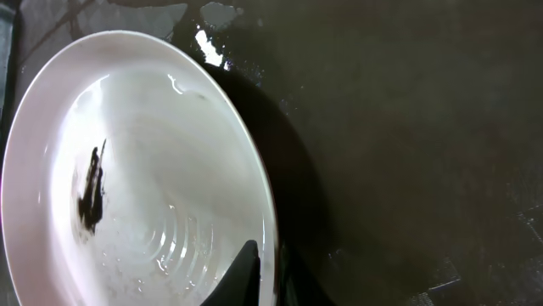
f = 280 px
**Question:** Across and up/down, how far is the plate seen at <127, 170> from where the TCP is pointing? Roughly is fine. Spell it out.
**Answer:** Left: seven centimetres, up: zero centimetres.

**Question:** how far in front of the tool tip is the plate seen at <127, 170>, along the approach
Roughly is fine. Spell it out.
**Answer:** Five centimetres.

